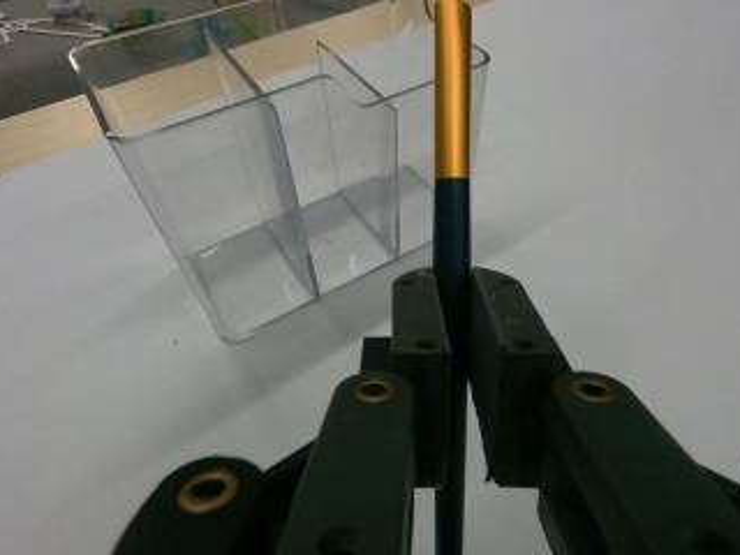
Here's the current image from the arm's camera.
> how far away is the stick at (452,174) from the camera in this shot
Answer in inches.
3.5 in
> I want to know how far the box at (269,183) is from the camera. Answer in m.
0.164 m
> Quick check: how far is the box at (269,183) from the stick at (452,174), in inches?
3.5 in
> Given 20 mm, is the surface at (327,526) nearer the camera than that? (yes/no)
no
